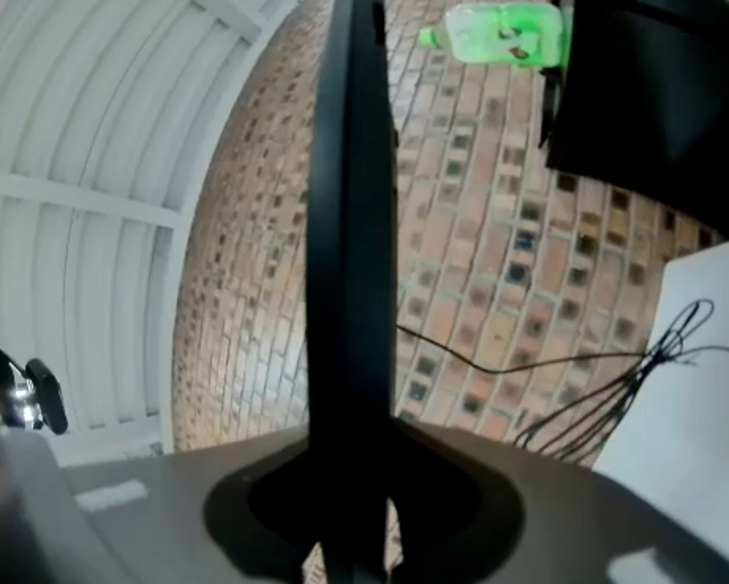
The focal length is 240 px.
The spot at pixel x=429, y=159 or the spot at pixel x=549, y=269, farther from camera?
The spot at pixel x=429, y=159
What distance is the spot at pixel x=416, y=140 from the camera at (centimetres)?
About 54.9 cm
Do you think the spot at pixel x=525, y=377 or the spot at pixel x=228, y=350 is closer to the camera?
The spot at pixel x=525, y=377
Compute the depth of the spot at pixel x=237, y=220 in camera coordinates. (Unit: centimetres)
About 87.8 cm
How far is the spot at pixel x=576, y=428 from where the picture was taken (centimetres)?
About 33.4 cm
